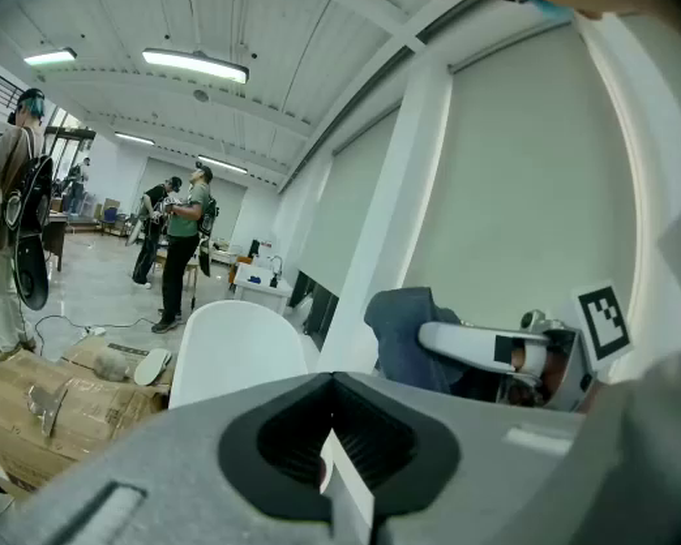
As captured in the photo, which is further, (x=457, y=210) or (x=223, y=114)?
(x=223, y=114)

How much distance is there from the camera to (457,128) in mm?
792

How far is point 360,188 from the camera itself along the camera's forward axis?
60.22 inches

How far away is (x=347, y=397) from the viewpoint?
0.087 m

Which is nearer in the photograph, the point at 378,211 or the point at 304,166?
the point at 378,211

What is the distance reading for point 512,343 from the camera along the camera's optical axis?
0.357ft

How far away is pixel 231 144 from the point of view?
11.442 feet

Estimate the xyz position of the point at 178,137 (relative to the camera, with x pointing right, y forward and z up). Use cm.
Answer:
(-344.1, 301.2, 295.8)

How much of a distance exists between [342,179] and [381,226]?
1.359 meters

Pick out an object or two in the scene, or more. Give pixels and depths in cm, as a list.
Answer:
- bathtub (230, 347): 121.4 cm
- cloth (407, 334): 16.2 cm

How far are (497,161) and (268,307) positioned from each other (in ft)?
6.072

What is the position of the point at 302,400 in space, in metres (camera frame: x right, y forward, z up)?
(-0.016, 0.074, -0.055)

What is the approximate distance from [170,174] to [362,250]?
5790 mm

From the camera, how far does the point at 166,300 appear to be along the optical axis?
168.2 cm

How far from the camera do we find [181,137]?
3.051 meters

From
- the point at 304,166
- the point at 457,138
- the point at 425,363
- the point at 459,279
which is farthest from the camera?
the point at 304,166

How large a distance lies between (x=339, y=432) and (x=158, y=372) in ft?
3.281

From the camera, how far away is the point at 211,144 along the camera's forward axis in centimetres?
335.6
